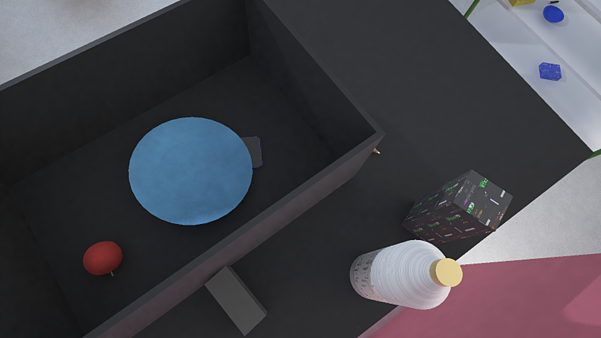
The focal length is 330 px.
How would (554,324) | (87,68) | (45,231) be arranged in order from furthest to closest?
(554,324) → (45,231) → (87,68)

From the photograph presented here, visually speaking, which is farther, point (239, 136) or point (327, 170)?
point (239, 136)

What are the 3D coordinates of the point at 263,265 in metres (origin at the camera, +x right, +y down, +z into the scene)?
(-0.072, 0.190, 0.644)

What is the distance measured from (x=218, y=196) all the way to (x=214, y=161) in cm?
8.1

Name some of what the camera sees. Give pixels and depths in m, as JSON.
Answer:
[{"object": "bottle", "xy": [406, 275], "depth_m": 0.403}, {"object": "box", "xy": [458, 210], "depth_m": 0.494}, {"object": "plate", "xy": [190, 171], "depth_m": 0.664}, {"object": "block", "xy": [236, 300], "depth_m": 0.555}]

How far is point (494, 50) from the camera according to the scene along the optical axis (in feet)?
2.811

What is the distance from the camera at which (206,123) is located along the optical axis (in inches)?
27.78

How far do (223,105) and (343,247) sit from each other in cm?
41.2

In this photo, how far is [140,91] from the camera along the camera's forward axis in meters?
0.668

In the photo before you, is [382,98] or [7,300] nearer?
[7,300]

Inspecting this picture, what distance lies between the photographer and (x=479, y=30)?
1562 mm

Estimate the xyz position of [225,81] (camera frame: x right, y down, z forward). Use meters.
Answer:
(-0.178, -0.206, 0.768)

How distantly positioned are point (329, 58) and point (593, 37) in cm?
126.7

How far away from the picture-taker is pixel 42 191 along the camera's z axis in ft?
2.157

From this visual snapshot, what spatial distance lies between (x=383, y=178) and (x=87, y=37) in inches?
78.20

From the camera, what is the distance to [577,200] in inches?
69.33

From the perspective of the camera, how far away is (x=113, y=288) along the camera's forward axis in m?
0.609

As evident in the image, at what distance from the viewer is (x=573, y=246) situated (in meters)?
1.677
